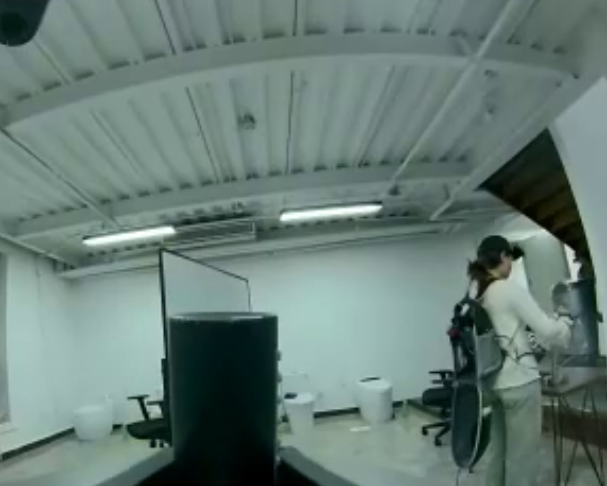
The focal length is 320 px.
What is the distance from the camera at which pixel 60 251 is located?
3894 millimetres

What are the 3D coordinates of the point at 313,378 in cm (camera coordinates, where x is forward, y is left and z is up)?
(429.2, -18.2, -188.8)

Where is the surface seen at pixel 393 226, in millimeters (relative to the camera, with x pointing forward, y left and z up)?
(4779, -1312, 259)

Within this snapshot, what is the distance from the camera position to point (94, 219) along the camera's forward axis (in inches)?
122.72

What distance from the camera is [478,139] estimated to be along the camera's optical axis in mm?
3307

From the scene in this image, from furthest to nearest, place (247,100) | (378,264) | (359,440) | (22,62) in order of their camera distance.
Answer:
(378,264) > (359,440) > (247,100) > (22,62)

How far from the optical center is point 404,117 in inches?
112.53

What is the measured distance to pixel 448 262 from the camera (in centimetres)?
502.2

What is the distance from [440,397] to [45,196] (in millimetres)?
4558

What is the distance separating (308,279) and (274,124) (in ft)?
8.470

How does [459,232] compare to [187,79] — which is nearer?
[187,79]

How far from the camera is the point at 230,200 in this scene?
3347mm

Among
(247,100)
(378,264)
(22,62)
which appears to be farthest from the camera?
(378,264)

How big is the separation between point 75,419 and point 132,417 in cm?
84.3

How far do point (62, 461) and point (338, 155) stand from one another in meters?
4.519

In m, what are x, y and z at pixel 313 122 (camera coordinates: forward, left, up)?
(2.742, -0.099, 1.025)

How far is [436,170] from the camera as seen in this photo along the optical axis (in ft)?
12.065

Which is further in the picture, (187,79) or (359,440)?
(359,440)

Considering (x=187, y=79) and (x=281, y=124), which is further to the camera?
(x=281, y=124)

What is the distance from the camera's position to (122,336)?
4098mm

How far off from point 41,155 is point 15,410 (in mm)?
3075

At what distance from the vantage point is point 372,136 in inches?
121.20

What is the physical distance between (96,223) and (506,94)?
425.0 cm
